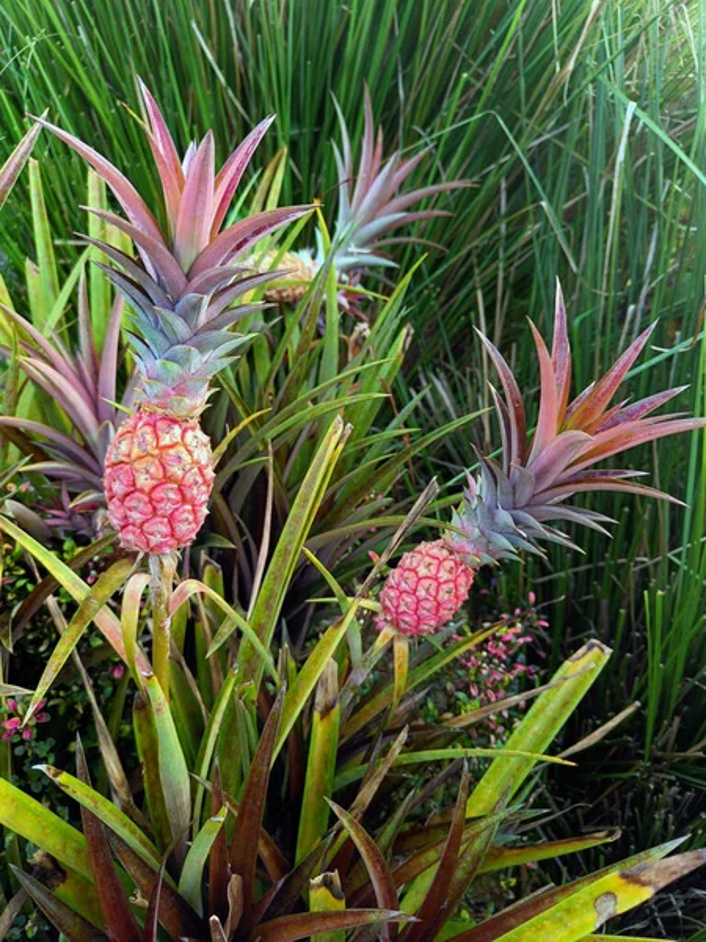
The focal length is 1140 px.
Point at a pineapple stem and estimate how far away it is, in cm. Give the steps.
Position in the image: (160, 617)
Edge pixels: (160, 556), (167, 701)
Size in the image = √((167 - 160)² + (701 - 556)²) = 145 px
Actual size ≈ 9.7 cm
Distance = focal length × actual size / size in the image = 1140 × 9.7 / 145 = 76.3 cm
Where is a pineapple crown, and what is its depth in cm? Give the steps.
Position in the image: (184, 261)
Edge pixels: (140, 82), (187, 415)
Size in the image = √((187 - 140)² + (415 - 82)²) = 336 px
Actual size ≈ 21.4 cm
Distance = focal length × actual size / size in the image = 1140 × 21.4 / 336 = 72.6 cm
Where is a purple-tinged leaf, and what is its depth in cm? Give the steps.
Position in the image: (320, 923)
Edge pixels: (248, 936), (405, 912)
Size in the image = √((405 - 248)² + (936 - 912)²) = 159 px
Actual size ≈ 10.5 cm
Distance = focal length × actual size / size in the image = 1140 × 10.5 / 159 = 75.3 cm
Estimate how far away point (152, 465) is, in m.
0.734
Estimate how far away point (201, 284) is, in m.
0.717
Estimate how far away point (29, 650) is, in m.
0.987
